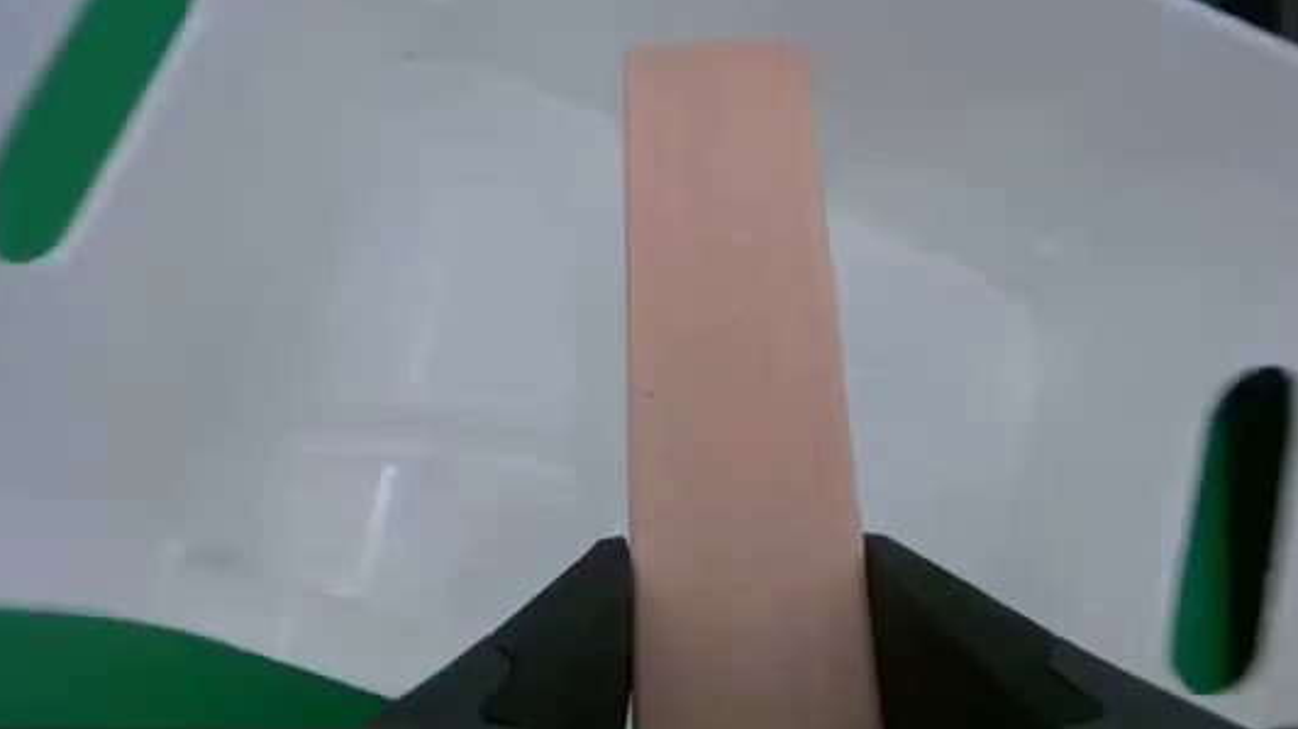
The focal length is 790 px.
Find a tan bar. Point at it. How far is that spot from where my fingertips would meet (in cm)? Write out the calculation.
Where the fingertips would meet: pixel (734, 572), depth: about 10.9 cm
Tan bar: pixel (750, 432), depth: about 10.4 cm
Ahead = object depth - fingertip depth = 10.4 - 10.9 = -0.5 cm
Right of the fingertips: about 0.2 cm
Down from the fingertips: about -1.9 cm
Distance = sqrt(ahead^2 + right^2 + down^2) = sqrt((-0.5)^2 + 0.2^2 + (-1.9)^2) = 2.0 cm
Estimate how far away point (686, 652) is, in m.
0.095
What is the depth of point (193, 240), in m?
0.169
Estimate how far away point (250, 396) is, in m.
0.165
